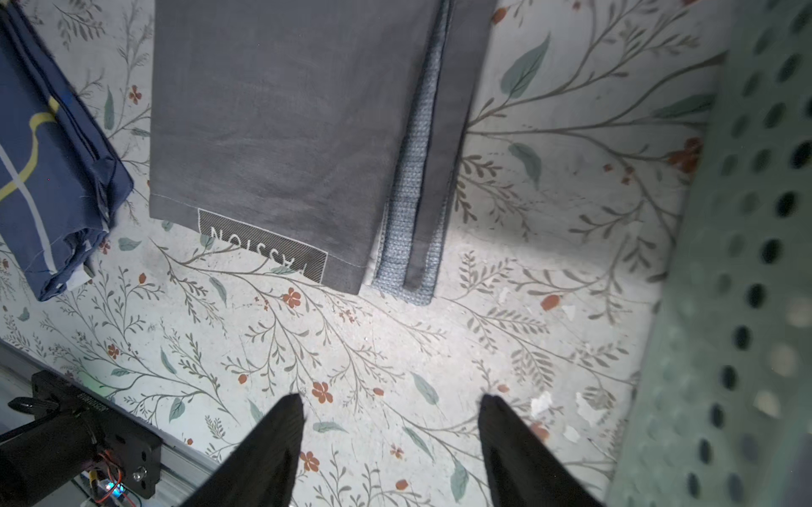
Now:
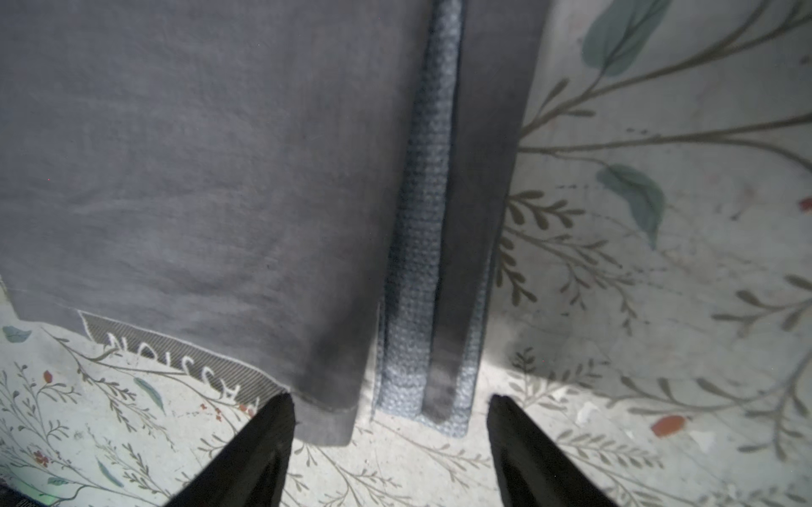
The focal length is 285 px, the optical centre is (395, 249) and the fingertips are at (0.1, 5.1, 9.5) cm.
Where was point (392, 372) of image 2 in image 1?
[387, 255]
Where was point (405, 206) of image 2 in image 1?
[404, 154]
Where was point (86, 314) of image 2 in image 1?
[202, 211]
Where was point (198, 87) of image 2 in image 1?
[304, 82]
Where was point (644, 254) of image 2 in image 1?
[532, 193]
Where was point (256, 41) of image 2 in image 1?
[339, 62]
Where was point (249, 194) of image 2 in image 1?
[319, 143]
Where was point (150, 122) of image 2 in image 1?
[273, 98]
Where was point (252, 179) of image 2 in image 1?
[322, 134]
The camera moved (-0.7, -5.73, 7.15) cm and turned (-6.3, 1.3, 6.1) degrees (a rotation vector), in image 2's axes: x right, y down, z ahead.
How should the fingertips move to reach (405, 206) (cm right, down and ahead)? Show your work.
In image 1: (404, 154)
Lens distortion: small, but non-square pixels can throw off triangulation
Depth: about 9.5 cm
Right of the camera = (x - centre x) * depth / focal length = (405 - 395) * 9.5 / 285 = 0.3 cm
Down from the camera = (y - centre y) * depth / focal length = (206 - 249) * 9.5 / 285 = -1.4 cm
Offset = (right, down, depth) - fingertips = (0.3, -1.4, 9.5) - (0.1, 5.1, 9.5) = (0.2, -6.5, 0.0) cm
Between the fingers? no
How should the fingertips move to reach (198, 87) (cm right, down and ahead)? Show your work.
In image 1: (304, 82)
Lens distortion: small
Corrected for the turn = (304, 82) rotated by (6.3, -1.3, -6.1) degrees = (269, 47)
Disparity in x = 269 - 198 = 71 px
Pixels from centre = 269 - 395 = -126 px
Depth = (focal length * move right - pixels from centre * move ahead) / disparity = (285 * (-0.7) - (-126) * 7.15) / 71 = (-199.5 - (-900.9)) / 71 = 701.4 / 71 = 9.9 cm
Right of the camera: about -6.8 cm
Down from the camera: about -5.2 cm
Offset = (right, down, depth) - fingertips = (-6.8, -5.2, 9.9) - (0.1, 5.1, 9.5) = (-6.9, -10.3, 0.4) cm
Between the fingers? no
